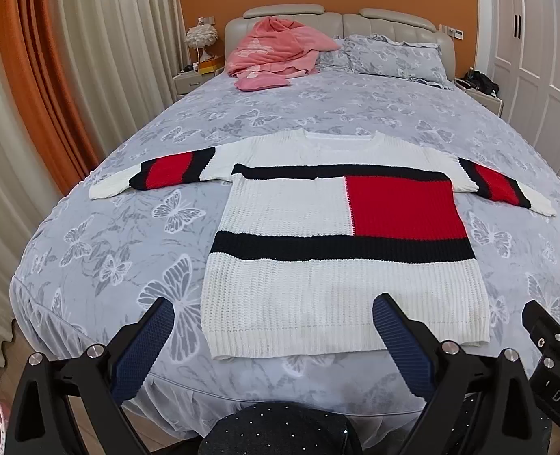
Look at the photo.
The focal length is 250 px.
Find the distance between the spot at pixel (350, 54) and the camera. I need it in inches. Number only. 46.7
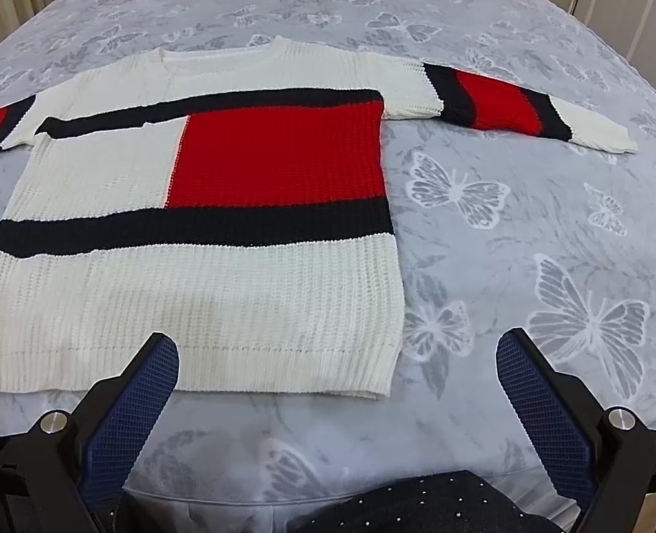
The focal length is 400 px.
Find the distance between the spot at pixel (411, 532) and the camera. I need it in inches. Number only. 7.5
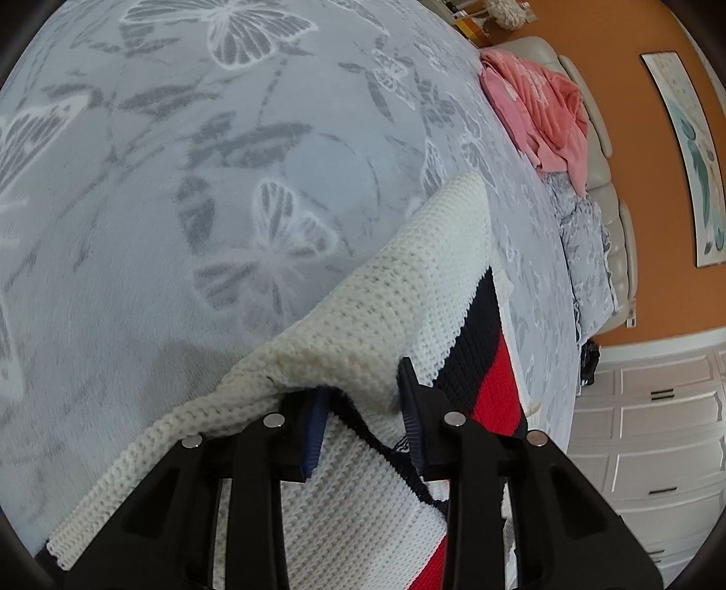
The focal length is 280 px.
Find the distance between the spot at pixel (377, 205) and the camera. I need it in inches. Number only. 5.4
